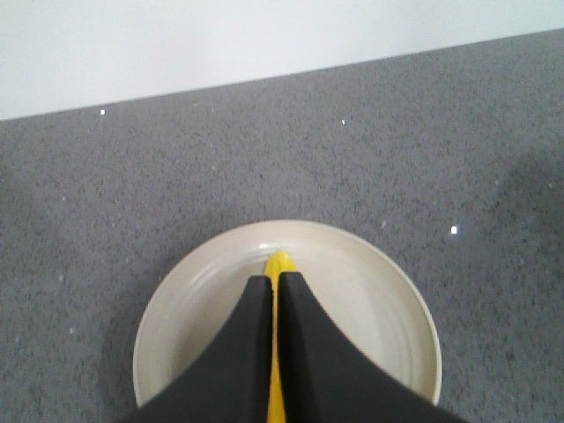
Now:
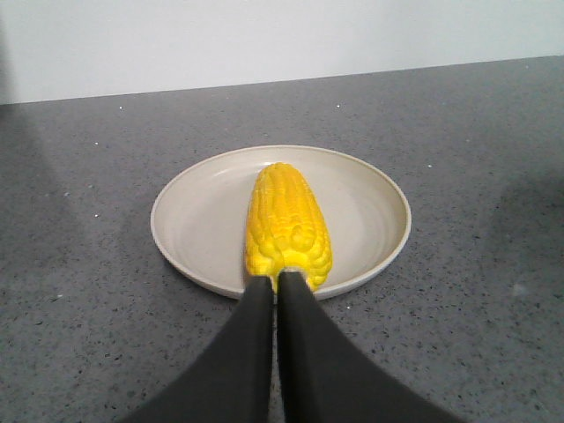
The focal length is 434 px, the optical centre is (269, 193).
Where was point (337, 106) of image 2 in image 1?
[342, 122]
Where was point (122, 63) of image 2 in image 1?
[85, 70]
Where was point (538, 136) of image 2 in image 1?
out of view
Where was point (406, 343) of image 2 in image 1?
out of view
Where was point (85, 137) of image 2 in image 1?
[52, 185]
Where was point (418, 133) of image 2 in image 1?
[437, 170]
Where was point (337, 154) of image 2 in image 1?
[347, 232]
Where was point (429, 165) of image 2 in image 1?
[452, 228]
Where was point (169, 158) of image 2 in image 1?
[151, 222]
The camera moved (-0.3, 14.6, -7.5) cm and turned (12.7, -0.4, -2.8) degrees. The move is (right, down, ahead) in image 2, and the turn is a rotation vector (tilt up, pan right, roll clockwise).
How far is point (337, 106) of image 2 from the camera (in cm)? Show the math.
In image 1: (342, 122)
Lens distortion: small
With the camera's turn undone = (342, 122) rotated by (-12.7, 0.4, 2.8) degrees = (345, 222)
Shift in y = 222 − 106 = 116 px
Pixels from centre = 222 − 193 = 29 px
Depth = (focal length × move down − pixels from centre × move ahead) ÷ shift = (434 × 14.6 − 29 × (-7.5)) ÷ 116 = (6336.4 − (-217.5)) ÷ 116 = 6553.9 ÷ 116 = 56.5 cm
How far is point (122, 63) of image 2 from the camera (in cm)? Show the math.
In image 1: (85, 70)
Lens distortion: small
With the camera's turn undone = (85, 70) rotated by (-12.7, 0.4, 2.8) degrees = (99, 161)
Shift in y = 161 − 63 = 98 px
Pixels from centre = 161 − 193 = -32 px
Depth = (focal length × move down − pixels from centre × move ahead) ÷ shift = (434 × 14.6 − (-32) × (-7.5)) ÷ 98 = (6336.4 − 240) ÷ 98 = 6096.4 ÷ 98 = 62.2 cm
